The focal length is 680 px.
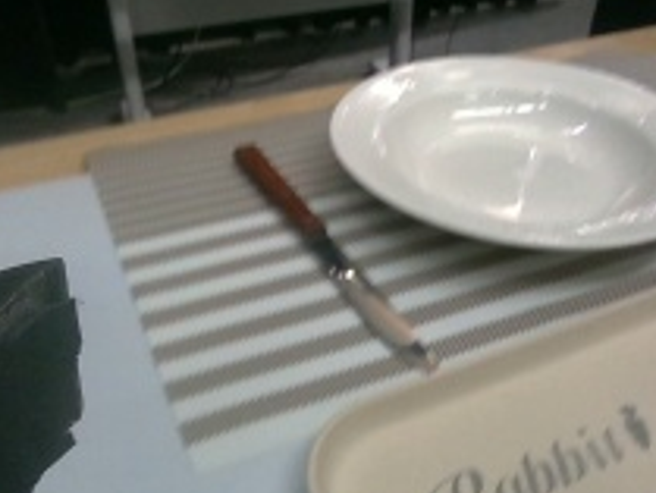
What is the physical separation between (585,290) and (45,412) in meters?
0.28

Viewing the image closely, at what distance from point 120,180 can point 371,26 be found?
7.149 feet

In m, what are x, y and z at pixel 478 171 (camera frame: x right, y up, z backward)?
(0.088, 0.044, -0.395)

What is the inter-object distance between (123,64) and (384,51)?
90.8 cm

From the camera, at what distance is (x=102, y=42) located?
82.89 inches

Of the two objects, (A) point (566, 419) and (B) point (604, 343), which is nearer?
(A) point (566, 419)

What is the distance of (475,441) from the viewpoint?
248mm

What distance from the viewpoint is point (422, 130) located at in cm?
41.7

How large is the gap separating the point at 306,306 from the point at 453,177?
13.0cm

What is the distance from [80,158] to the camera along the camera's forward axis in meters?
0.46

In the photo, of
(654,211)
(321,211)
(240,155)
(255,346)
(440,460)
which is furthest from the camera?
(240,155)

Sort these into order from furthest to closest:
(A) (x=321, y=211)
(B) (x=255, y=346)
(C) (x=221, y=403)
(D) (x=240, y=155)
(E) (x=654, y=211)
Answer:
1. (D) (x=240, y=155)
2. (A) (x=321, y=211)
3. (E) (x=654, y=211)
4. (B) (x=255, y=346)
5. (C) (x=221, y=403)

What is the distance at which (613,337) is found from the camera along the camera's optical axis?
0.945 ft

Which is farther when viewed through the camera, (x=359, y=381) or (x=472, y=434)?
(x=359, y=381)

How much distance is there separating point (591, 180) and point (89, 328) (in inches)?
11.03

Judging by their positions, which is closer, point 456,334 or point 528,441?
point 528,441

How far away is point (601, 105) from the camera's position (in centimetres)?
42.0

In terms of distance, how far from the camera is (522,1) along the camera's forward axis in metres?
2.62

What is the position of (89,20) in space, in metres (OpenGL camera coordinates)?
(-0.704, 0.669, -2.052)

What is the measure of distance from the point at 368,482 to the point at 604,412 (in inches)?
3.79

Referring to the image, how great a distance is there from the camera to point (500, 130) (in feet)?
1.41

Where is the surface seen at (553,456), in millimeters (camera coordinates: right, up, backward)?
(82, -76, -241)

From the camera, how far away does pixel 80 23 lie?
2.04 metres
